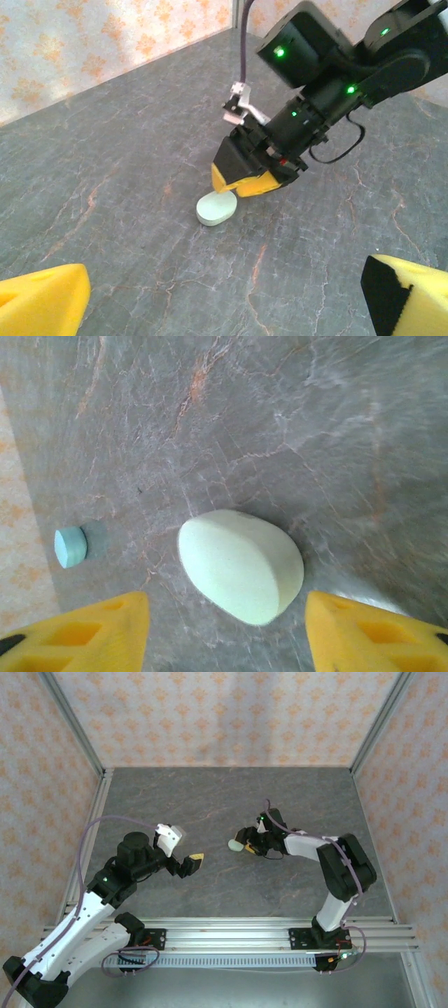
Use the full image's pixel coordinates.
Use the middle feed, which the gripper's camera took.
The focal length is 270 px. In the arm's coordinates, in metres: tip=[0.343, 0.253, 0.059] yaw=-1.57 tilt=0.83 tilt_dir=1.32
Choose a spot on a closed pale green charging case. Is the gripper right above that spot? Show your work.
Closed pale green charging case: at (241, 567)
Spot straight below the gripper: (255, 588)
Error right in the picture ≈ -0.006 m
Error up in the picture ≈ 0.006 m
Picture right, in the arm's axes = (cos(yaw), sin(yaw)) = (cos(-1.57), sin(-1.57)) = (0.001, -1.000)
Picture up, in the arm's axes = (-sin(yaw), cos(yaw)) = (1.000, 0.001)
Move = error right × picture right + error up × picture up = -0.006 × (0.001, -1.000) + 0.006 × (1.000, 0.001) = (0.006, 0.006) m
Target = tip + move = (0.343, 0.253) + (0.006, 0.006) = (0.349, 0.259) m
Distance to move = √(0.006² + 0.006²) = 0.008 m
Lined up (within 0.02 m)? 0.008 < 0.02, so yes
